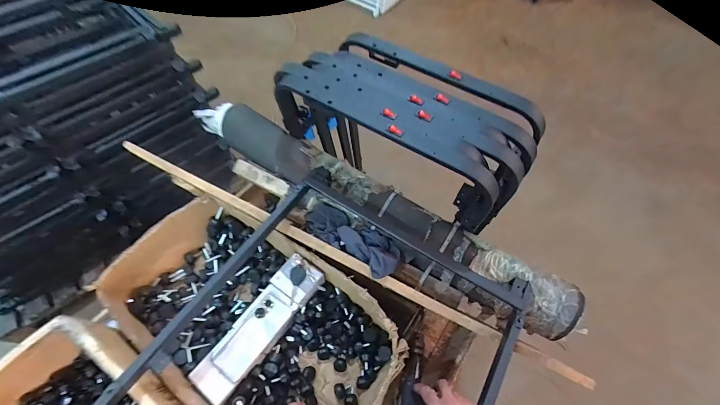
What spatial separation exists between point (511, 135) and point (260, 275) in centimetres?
61.8

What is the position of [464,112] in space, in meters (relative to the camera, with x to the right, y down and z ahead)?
(0.191, -0.165, 0.577)

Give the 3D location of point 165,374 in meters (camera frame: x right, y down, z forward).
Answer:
(-0.355, 0.313, 0.574)

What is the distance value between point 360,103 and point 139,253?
1.908 feet

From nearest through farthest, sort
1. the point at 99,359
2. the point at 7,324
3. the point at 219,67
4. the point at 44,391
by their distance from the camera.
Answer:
the point at 99,359 → the point at 44,391 → the point at 7,324 → the point at 219,67

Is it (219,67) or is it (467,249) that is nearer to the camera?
(467,249)

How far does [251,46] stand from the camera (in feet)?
8.137

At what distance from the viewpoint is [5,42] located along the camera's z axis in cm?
111.2

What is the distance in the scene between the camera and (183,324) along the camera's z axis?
1.748 ft

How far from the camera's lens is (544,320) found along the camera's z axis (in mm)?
594

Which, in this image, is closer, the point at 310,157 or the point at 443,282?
the point at 443,282

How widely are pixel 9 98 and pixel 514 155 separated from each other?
1262 mm

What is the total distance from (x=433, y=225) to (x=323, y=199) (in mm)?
244

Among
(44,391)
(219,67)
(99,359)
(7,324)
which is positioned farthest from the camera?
(219,67)

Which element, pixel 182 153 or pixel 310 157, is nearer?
pixel 310 157

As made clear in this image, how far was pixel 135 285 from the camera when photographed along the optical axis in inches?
28.32

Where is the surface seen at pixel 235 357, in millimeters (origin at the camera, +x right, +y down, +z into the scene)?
(-247, 309, 627)

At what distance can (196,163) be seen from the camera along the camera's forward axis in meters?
1.318

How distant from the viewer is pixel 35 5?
1148 millimetres

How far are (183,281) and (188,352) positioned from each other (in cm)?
17.6

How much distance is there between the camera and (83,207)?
1.126m

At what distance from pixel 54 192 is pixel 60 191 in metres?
0.014

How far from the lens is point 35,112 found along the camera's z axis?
893 millimetres
